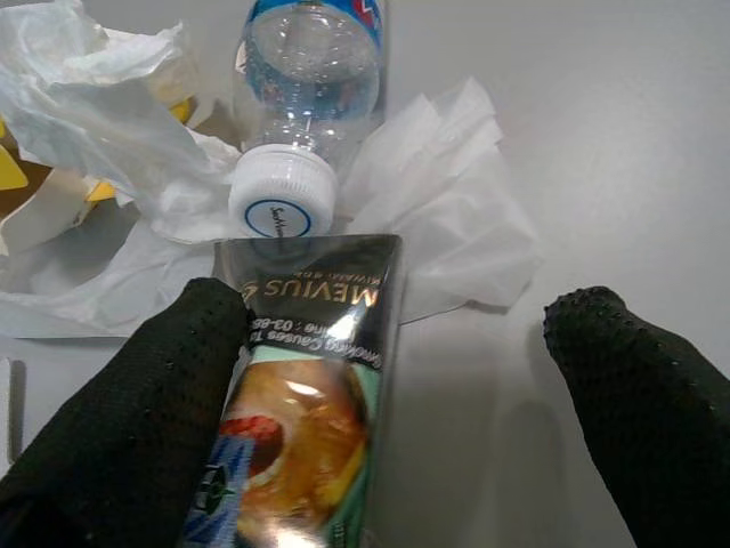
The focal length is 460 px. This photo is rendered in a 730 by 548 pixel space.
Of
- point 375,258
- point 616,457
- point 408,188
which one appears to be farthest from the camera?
point 408,188

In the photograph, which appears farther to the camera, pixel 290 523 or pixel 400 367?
pixel 400 367

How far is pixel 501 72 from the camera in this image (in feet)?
0.535

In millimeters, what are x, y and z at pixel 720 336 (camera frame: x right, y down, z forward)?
(87, 15, 112)

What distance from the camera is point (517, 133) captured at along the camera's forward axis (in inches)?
5.77

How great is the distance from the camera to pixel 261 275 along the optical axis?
0.105 m

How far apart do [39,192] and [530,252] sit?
0.458 ft

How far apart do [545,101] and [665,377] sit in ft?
0.378

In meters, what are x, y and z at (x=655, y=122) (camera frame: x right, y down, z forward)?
(0.092, -0.047, 0.145)

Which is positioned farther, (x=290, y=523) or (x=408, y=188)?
(x=408, y=188)

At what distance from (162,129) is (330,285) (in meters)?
0.052

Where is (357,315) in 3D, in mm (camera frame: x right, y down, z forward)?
(-1, 9, 97)

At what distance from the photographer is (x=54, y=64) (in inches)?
4.09

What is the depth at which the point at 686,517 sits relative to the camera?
61mm

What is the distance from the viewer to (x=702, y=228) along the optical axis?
124 mm

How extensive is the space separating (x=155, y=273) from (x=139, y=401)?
3.27 inches

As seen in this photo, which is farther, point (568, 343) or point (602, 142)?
point (602, 142)

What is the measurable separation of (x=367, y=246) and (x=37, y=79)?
0.277ft

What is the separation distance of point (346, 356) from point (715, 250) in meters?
0.103

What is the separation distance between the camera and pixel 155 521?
6.2 centimetres

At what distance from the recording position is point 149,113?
0.329 ft

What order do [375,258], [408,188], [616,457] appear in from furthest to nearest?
[408,188]
[375,258]
[616,457]

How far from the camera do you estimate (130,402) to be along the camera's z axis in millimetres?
61
